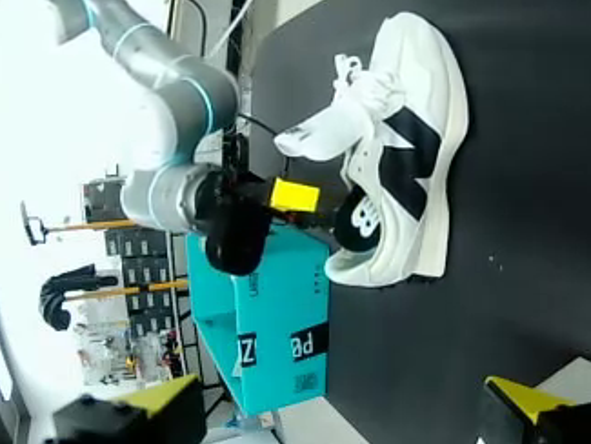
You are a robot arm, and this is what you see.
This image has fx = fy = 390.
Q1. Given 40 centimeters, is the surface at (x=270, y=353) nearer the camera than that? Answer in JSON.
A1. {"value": false}

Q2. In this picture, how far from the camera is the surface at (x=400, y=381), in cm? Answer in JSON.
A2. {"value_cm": 46.2}

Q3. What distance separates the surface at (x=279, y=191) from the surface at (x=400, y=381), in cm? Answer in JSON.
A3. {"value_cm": 30.1}

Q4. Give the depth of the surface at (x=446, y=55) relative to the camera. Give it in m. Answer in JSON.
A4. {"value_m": 0.321}

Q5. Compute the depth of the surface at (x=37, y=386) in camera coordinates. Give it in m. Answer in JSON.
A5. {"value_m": 2.997}

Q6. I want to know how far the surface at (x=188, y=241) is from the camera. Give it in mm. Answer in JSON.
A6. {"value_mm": 889}

